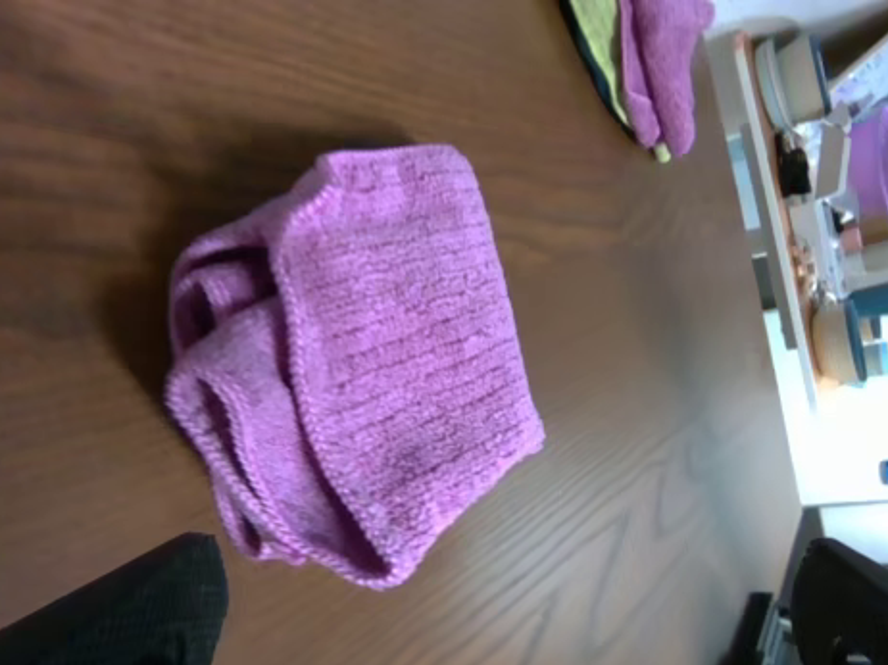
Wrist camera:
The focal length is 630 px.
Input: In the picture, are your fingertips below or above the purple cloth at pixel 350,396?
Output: Below
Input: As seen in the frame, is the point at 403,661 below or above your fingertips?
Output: Below
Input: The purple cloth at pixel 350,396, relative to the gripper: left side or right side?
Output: Left
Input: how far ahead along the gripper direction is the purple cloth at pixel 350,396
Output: 8.9 cm
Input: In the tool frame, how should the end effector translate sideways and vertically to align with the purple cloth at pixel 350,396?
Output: Left: 4.4 cm / down: 2.3 cm
